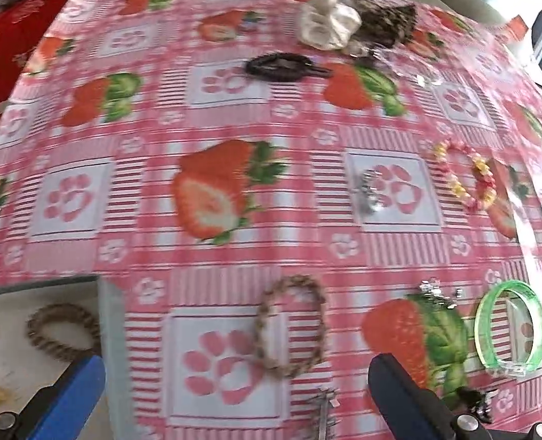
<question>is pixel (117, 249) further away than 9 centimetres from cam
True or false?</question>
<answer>true</answer>
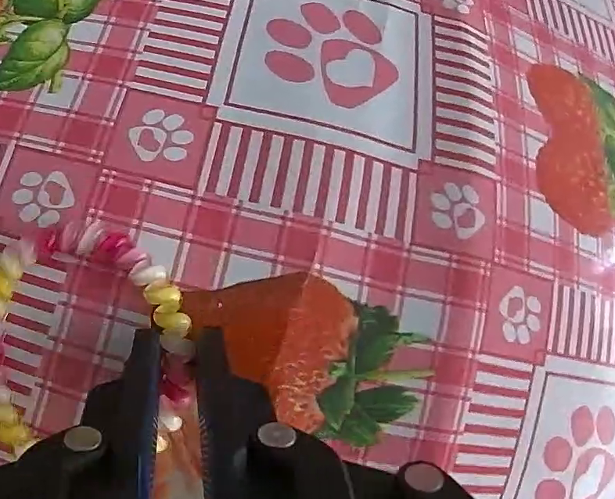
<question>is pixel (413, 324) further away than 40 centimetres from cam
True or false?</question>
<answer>false</answer>
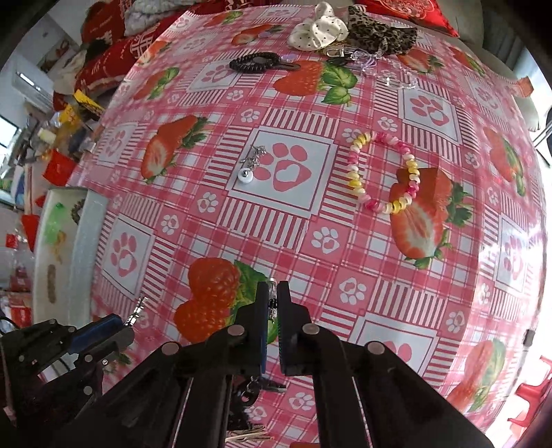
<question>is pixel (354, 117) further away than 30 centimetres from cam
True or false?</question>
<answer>false</answer>
